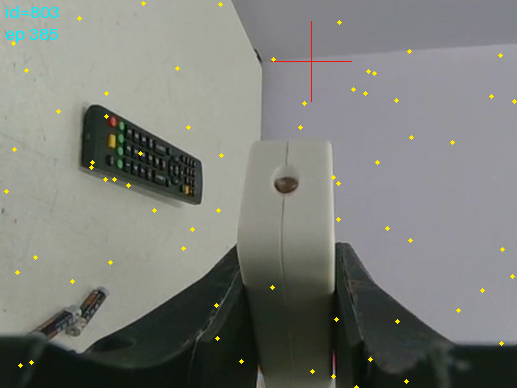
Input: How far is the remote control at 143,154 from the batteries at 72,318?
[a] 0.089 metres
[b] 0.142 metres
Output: b
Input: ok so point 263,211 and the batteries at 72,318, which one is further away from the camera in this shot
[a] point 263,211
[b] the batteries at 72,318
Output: b
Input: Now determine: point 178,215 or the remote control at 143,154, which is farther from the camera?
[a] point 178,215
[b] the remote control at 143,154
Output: a
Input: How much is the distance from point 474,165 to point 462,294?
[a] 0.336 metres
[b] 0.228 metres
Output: b
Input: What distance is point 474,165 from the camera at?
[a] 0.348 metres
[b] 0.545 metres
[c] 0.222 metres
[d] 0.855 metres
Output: d
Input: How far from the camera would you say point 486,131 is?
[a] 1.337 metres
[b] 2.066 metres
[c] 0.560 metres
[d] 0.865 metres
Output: d
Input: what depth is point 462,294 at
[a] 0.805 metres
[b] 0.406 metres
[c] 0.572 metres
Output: a
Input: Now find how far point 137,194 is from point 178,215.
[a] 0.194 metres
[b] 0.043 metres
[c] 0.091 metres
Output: c
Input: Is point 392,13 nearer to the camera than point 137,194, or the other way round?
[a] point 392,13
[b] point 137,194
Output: b
